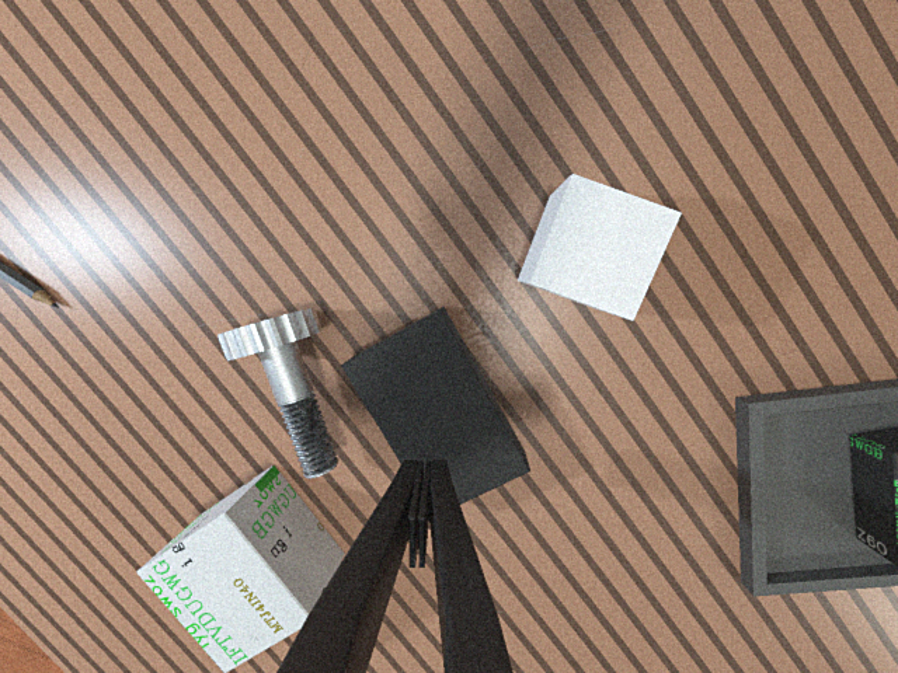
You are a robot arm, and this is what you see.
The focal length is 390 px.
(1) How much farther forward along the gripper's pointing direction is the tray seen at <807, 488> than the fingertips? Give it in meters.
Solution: 0.047 m
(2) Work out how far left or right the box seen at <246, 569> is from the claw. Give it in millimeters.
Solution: 92 mm to the left
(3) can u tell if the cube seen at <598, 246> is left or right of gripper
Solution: right
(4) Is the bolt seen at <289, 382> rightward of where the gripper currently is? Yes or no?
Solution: no
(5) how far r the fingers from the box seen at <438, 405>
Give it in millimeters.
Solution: 43 mm
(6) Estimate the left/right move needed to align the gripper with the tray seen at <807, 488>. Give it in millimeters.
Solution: 214 mm to the right
